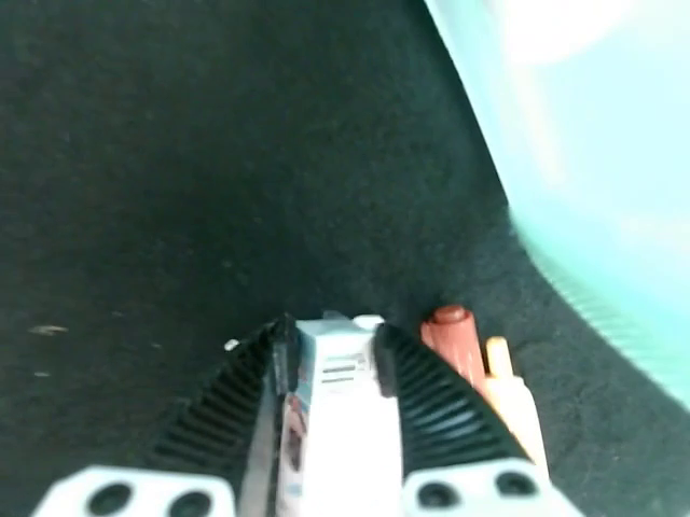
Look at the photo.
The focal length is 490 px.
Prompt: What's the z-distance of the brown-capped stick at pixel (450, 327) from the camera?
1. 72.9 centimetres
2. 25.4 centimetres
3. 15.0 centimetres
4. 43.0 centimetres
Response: 3.

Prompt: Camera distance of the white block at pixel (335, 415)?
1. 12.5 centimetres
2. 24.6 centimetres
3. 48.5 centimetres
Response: 1.

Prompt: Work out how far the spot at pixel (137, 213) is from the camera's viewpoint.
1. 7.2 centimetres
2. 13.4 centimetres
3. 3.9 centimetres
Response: 2.

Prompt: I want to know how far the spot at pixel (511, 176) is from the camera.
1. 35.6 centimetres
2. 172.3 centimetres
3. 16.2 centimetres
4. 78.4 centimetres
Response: 3.

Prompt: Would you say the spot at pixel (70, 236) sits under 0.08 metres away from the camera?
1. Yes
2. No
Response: 2.

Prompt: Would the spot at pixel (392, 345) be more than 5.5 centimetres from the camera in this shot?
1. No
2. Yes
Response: 2.

